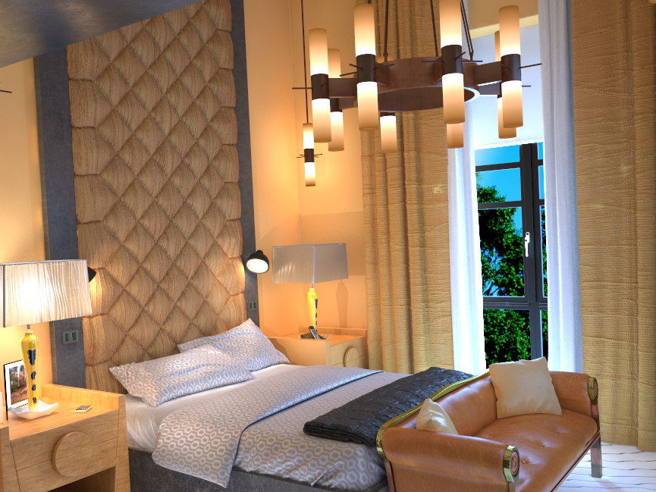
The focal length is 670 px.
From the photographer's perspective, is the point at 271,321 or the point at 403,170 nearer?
the point at 403,170

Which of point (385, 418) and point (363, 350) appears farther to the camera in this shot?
point (363, 350)

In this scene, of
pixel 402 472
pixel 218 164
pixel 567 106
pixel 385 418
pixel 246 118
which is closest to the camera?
pixel 402 472

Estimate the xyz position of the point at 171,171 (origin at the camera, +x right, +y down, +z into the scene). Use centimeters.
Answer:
(-110, -52, 471)

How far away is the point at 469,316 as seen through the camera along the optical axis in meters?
5.17

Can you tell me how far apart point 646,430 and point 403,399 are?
6.09 feet

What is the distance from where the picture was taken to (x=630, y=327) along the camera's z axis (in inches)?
177

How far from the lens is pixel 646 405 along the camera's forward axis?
436cm

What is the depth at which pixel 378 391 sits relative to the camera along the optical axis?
3.74 meters

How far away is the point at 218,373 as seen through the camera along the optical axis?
4318 mm

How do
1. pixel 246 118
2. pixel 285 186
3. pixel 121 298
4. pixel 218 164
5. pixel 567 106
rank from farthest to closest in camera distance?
pixel 285 186
pixel 246 118
pixel 218 164
pixel 567 106
pixel 121 298

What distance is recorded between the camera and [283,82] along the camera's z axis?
5970 millimetres

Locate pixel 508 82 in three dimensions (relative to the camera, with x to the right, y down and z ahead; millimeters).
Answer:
(808, -734, 3057)

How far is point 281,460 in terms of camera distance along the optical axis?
3.19 metres

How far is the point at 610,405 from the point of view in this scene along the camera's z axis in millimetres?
4560

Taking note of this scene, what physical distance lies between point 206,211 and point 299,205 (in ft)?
4.16

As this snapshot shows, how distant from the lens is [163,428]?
3603 millimetres

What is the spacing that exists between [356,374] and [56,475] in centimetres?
195

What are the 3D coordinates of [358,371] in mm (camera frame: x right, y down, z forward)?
(202, 841, 4483)

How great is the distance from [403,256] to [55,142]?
8.83 feet

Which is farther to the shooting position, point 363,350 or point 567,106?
point 363,350

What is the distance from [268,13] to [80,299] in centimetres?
338

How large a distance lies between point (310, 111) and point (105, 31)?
163 inches
